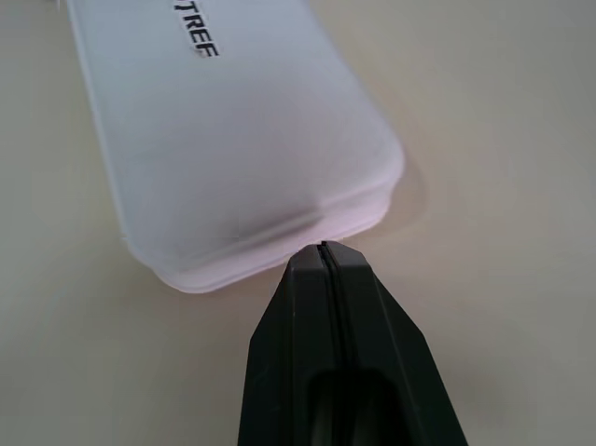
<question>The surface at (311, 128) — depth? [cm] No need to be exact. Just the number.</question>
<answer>10</answer>
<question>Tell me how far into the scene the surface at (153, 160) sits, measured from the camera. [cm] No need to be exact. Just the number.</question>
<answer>10</answer>
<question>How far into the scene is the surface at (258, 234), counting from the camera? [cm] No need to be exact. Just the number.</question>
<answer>9</answer>
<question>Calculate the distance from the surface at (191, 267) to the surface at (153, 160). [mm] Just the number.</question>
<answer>32</answer>
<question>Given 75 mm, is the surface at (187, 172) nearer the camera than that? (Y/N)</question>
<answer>N</answer>
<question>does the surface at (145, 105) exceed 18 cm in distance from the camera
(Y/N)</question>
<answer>N</answer>
